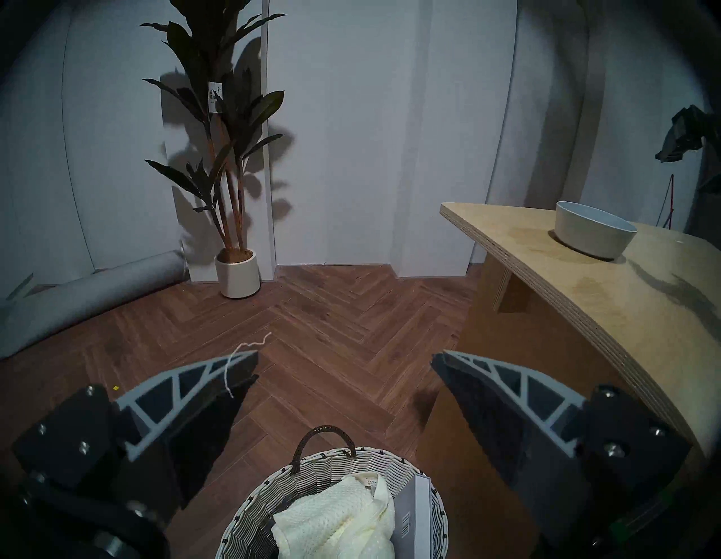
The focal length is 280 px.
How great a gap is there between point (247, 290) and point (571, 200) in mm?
2267

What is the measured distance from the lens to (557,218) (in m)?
0.353

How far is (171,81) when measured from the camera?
3.564ft

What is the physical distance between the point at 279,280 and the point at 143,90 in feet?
4.301

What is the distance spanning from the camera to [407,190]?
1589 mm

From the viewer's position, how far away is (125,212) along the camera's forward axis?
148.9 centimetres

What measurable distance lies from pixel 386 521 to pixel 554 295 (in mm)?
450

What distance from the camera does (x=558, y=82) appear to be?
1.474 metres

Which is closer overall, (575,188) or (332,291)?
(332,291)

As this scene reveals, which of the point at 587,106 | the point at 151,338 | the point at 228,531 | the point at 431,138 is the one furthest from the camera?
the point at 587,106

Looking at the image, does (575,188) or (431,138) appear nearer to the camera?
(431,138)

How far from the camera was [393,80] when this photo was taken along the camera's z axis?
1.398m

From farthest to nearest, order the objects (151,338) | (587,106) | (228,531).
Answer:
(587,106) > (151,338) > (228,531)

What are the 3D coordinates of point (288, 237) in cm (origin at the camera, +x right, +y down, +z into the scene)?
(-42.8, -26.2, 175.3)

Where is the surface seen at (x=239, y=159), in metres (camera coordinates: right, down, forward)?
(-0.559, -0.574, 1.268)

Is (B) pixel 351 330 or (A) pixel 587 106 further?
(A) pixel 587 106

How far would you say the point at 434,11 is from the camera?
3.581 ft

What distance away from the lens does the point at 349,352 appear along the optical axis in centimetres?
117.1

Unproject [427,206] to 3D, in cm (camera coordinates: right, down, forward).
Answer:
(43.0, -42.1, 159.3)

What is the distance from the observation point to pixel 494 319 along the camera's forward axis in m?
0.452

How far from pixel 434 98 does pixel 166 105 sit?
52.24 inches

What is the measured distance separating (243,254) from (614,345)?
1.545m

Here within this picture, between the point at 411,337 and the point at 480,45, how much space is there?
1525 mm
